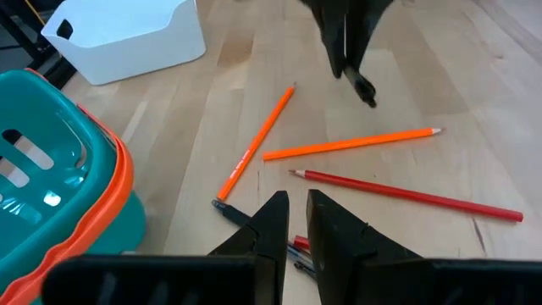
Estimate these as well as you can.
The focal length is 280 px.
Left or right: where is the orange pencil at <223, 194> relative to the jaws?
left
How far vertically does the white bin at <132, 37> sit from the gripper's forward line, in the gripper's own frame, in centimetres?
up by 7.9 cm
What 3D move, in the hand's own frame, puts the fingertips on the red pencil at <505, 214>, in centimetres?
right by 15.6 cm, down by 5.1 cm and forward by 7.3 cm
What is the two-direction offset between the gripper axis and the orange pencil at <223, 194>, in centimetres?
left by 5.5 cm and down by 5.9 cm
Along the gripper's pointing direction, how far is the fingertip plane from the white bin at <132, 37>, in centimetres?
29.0 cm
